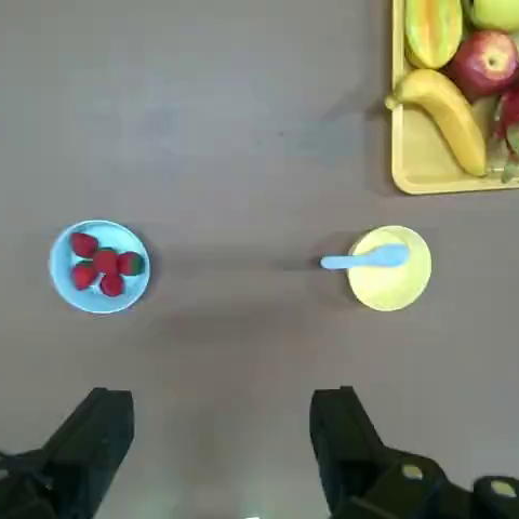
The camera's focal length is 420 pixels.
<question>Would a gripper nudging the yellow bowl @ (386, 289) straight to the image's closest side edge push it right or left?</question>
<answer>right</answer>
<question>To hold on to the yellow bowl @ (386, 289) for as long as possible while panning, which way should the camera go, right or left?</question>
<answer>right</answer>
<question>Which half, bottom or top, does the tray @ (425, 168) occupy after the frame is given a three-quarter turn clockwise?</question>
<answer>top</answer>
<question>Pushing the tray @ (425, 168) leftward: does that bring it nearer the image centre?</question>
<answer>yes</answer>
